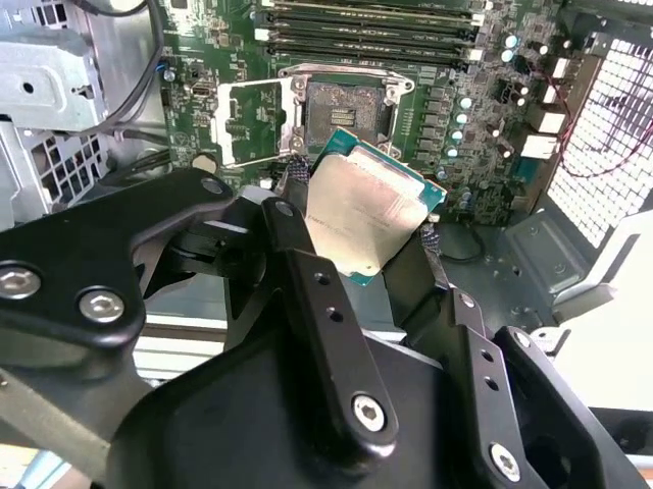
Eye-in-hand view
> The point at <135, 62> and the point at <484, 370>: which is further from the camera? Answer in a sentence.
My answer is the point at <135, 62>.
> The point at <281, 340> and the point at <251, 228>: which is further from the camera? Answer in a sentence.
My answer is the point at <251, 228>.
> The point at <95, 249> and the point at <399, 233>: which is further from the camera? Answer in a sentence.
My answer is the point at <399, 233>.
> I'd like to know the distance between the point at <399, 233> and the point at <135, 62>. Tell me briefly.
Best guess: 27.7 centimetres.
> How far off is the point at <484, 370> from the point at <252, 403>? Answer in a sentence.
The distance is about 5.3 centimetres.
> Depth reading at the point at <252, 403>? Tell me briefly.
Roughly 6.2 centimetres.
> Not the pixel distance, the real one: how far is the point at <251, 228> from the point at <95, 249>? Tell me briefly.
~4.2 centimetres
